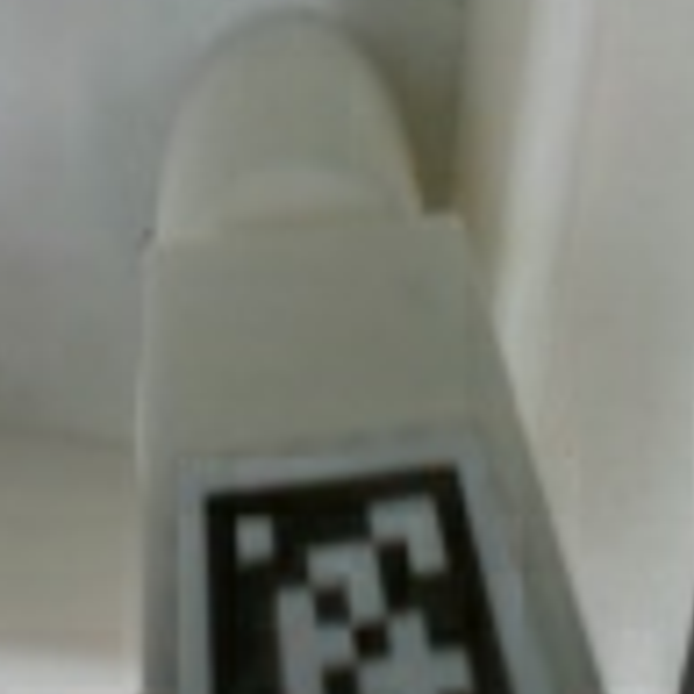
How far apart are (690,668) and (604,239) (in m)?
0.067

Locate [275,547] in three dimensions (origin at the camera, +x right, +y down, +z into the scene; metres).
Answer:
(-0.005, 0.008, 0.077)

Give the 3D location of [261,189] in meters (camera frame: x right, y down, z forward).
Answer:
(-0.009, -0.009, 0.116)

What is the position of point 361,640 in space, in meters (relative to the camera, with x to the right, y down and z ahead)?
(0.001, 0.010, 0.073)

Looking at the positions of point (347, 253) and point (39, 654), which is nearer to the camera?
point (347, 253)

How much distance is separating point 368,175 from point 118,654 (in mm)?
41

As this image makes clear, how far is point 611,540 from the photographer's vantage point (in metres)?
0.125

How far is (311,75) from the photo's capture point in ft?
0.414

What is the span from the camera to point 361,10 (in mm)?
135

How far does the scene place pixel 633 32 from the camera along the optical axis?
110mm

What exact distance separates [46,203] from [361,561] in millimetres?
73

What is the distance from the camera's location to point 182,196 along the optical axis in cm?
12.3

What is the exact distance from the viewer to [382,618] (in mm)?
74

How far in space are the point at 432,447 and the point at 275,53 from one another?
0.053 m

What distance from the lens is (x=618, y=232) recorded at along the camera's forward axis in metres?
0.116

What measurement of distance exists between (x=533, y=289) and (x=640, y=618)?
27 mm

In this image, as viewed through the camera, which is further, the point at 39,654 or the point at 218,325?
the point at 39,654

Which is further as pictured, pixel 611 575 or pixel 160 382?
pixel 611 575

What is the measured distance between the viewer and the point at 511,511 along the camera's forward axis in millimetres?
79

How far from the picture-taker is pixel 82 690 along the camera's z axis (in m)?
0.125
